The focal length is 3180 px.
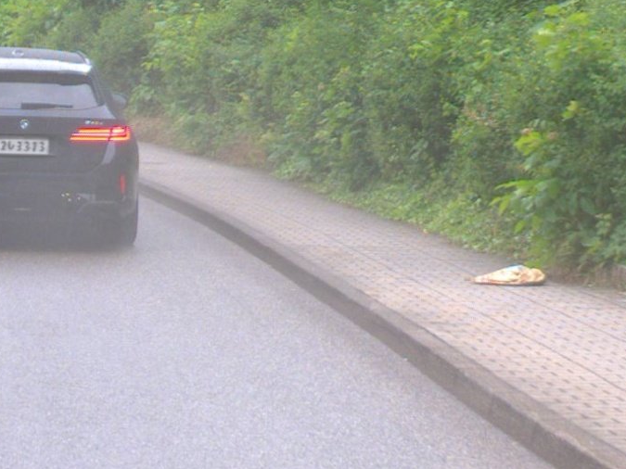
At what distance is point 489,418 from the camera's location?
13.5 meters

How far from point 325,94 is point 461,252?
389 inches

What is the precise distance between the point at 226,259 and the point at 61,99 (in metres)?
1.68

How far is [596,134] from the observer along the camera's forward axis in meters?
21.5

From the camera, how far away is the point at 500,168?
24.8 m

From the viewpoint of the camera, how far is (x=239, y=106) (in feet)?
126

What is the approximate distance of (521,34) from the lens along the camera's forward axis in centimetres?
2554

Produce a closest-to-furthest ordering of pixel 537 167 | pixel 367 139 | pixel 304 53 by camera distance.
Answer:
1. pixel 537 167
2. pixel 367 139
3. pixel 304 53

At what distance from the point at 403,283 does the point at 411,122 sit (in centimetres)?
870

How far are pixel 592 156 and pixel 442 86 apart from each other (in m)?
5.68

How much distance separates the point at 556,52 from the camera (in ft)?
72.4

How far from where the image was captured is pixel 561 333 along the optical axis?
16.3 meters

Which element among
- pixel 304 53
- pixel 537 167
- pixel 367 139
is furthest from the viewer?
pixel 304 53

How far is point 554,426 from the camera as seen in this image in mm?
12691

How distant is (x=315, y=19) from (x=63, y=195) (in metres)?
12.0

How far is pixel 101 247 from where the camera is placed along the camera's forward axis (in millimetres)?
23414

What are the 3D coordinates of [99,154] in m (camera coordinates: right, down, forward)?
(-1.57, -0.59, 23.46)

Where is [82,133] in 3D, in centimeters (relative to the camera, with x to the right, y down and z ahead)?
(-169, -74, 2337)

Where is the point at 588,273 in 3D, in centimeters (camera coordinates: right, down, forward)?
(180, 26, 2074)

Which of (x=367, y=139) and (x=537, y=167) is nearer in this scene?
(x=537, y=167)

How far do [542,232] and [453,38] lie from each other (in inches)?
130

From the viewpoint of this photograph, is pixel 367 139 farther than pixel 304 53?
No
